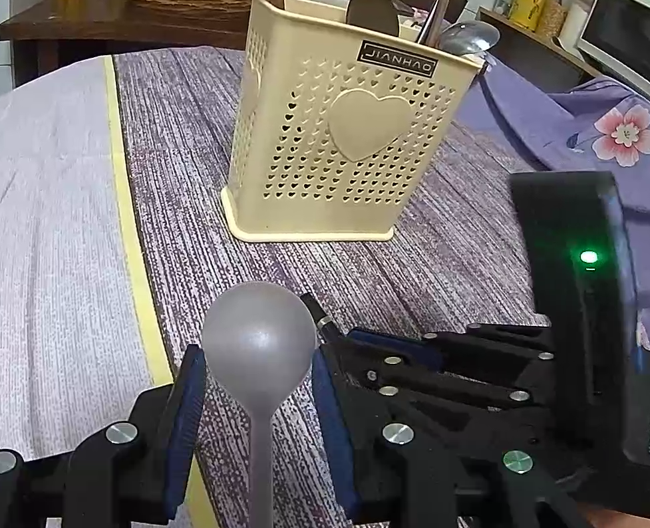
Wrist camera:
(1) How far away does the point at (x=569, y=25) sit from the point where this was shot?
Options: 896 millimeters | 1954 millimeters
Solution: 896 millimeters
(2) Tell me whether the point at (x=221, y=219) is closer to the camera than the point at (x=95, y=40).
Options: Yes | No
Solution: Yes
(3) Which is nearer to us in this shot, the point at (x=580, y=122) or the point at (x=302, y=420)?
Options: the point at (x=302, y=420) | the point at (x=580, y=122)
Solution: the point at (x=302, y=420)
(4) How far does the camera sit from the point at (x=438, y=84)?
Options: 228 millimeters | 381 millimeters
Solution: 228 millimeters
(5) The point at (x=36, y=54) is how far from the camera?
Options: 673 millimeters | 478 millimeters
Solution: 673 millimeters
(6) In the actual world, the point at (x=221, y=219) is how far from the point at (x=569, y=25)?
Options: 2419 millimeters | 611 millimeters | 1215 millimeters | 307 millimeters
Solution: 1215 millimeters
